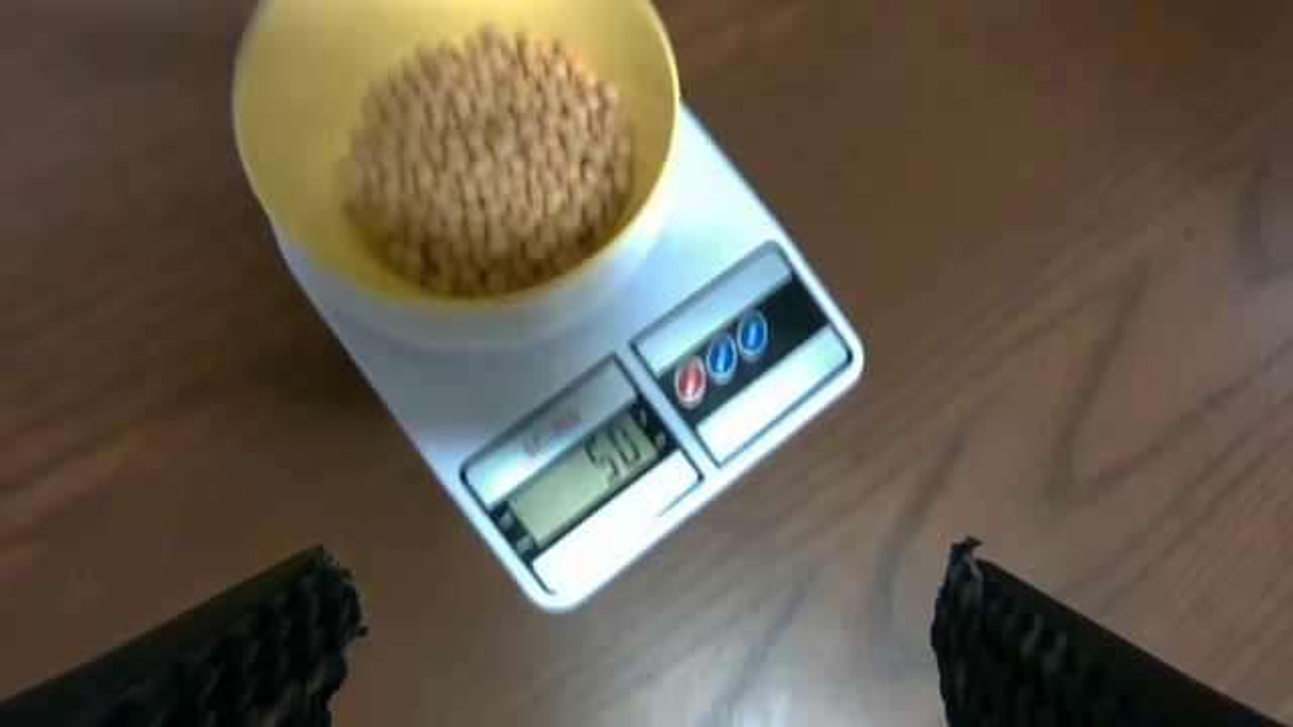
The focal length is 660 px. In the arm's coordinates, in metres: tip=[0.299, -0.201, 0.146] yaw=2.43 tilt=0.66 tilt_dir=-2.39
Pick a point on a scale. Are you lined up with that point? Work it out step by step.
Scale: at (405, 396)
Where the gripper would land, going straight down: (612, 540)
Gap right in the picture ≈ -0.071 m
Gap up in the picture ≈ 0.047 m
Picture right, in the arm's axes = (cos(yaw), sin(yaw)) = (cos(2.43), sin(2.43)) = (-0.757, 0.653)
Picture up, in the arm's axes = (-sin(yaw), cos(yaw)) = (-0.653, -0.757)
Move = gap right · picture right + gap up · picture up = -0.071 · (-0.757, 0.653) + 0.047 · (-0.653, -0.757) = (0.023, -0.082) m
Goal = tip + move = (0.299, -0.201) + (0.023, -0.082) = (0.322, -0.283) m
Distance to move = √(0.023² + (-0.082)²) = 0.085 m
Lined up (within 0.02 m)? 0.085 ≥ 0.02, so no
